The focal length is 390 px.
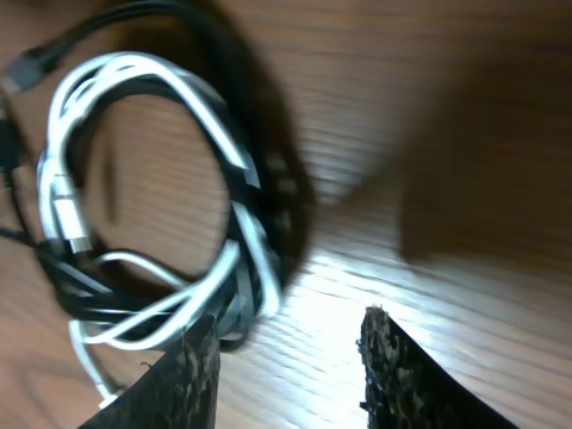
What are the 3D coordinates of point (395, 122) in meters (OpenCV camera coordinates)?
(0.029, -0.025, 0.104)

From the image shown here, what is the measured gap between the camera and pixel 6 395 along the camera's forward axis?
0.235 m

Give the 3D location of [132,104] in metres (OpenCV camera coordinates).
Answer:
(-0.056, -0.040, 0.139)

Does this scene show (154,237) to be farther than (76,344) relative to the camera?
No

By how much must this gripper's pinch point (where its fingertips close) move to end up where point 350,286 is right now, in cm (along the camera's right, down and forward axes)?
(2.2, -1.2, 2.7)

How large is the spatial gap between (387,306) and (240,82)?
0.082 meters

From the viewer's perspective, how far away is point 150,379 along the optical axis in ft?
0.228

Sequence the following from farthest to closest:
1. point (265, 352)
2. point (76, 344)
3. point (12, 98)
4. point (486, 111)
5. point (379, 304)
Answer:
1. point (76, 344)
2. point (12, 98)
3. point (265, 352)
4. point (379, 304)
5. point (486, 111)

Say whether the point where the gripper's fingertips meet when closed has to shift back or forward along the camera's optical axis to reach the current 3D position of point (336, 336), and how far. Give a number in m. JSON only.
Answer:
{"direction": "forward", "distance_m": 0.033}

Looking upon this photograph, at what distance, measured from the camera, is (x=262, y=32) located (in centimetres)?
11.3

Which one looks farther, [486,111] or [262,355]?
[262,355]

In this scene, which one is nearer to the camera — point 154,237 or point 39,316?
point 154,237

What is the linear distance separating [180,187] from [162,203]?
1.1 centimetres

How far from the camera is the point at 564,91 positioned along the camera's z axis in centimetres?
8.8

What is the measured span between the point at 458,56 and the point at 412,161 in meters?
0.028

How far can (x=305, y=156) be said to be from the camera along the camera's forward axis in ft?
0.384

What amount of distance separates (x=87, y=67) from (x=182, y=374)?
104 mm

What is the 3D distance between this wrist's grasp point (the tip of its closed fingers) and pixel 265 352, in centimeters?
5.0

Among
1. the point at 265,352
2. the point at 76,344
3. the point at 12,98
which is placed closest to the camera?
the point at 265,352

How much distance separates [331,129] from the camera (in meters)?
0.112

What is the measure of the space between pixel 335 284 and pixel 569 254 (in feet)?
0.204

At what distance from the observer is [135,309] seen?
14.9 centimetres

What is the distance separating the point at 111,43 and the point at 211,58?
4.4 centimetres

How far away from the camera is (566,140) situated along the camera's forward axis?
90 mm

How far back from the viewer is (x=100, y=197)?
15.8 cm

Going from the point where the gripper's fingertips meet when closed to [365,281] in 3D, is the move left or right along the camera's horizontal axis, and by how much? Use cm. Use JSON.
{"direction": "right", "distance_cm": 2.6}

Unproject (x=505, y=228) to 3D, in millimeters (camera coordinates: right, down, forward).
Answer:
(57, 4, 100)
